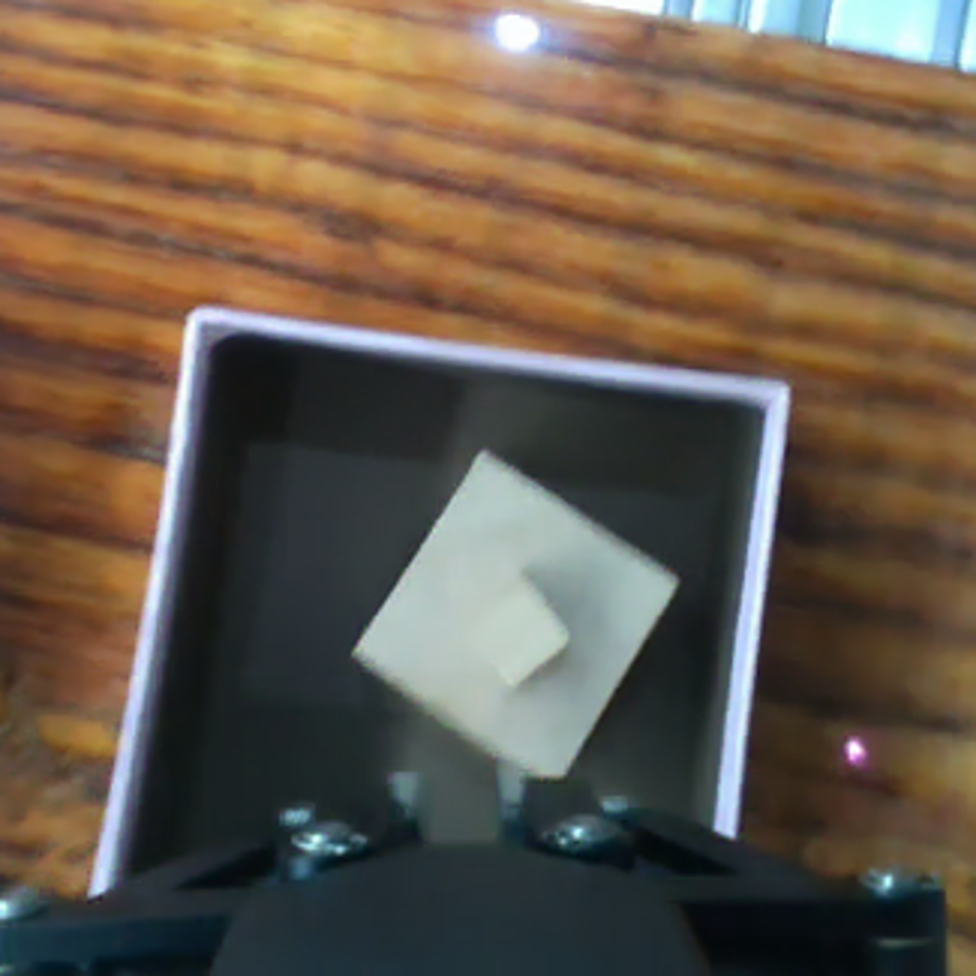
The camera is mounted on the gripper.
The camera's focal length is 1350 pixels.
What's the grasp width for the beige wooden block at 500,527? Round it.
6 cm

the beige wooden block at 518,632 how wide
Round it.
2 cm

